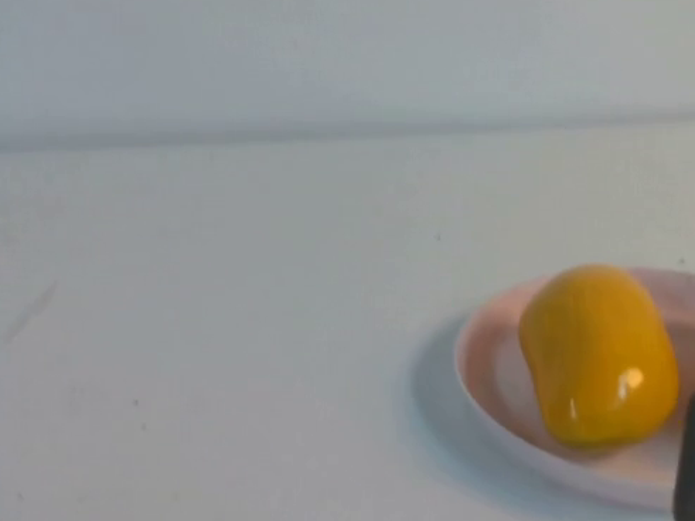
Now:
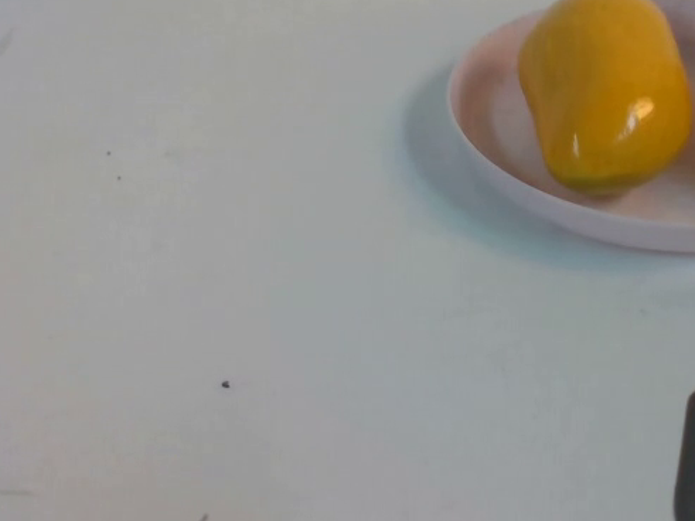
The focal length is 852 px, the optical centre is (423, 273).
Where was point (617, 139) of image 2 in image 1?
[610, 406]
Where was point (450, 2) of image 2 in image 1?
[458, 263]
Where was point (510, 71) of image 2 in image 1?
[511, 330]
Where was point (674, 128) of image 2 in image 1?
[663, 396]
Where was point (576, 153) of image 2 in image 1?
[573, 416]
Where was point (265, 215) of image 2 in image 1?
[278, 465]
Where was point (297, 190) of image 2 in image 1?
[311, 439]
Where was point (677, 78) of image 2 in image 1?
[663, 350]
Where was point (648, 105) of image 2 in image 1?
[638, 375]
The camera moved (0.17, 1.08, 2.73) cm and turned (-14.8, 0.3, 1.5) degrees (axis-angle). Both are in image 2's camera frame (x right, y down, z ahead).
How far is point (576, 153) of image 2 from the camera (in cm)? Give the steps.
In image 1: (573, 416)
Lens distortion: small
With the camera's turn undone = (573, 416) rotated by (14.8, -0.3, -1.5) degrees = (568, 190)
Parallax in y = 190 - 153 = 37 px
Pixels from centre = 190 - 273 = -83 px
Depth = (focal length * move down - pixels from centre * move ahead) / parallax = (852 * 1.08 - (-83) * 2.73) / 37 = (920.16 - (-226.59)) / 37 = 1146.75 / 37 = 31.0 cm
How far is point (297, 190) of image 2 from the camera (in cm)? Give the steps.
In image 1: (311, 439)
Lens distortion: small
With the camera's turn undone = (311, 439) rotated by (14.8, -0.3, -1.5) degrees = (310, 220)
Parallax in y = 220 - 190 = 30 px
Pixels from centre = 220 - 273 = -53 px
Depth = (focal length * move down - pixels from centre * move ahead) / parallax = (852 * 1.08 - (-53) * 2.73) / 30 = (920.16 - (-144.69)) / 30 = 1064.85 / 30 = 35.5 cm
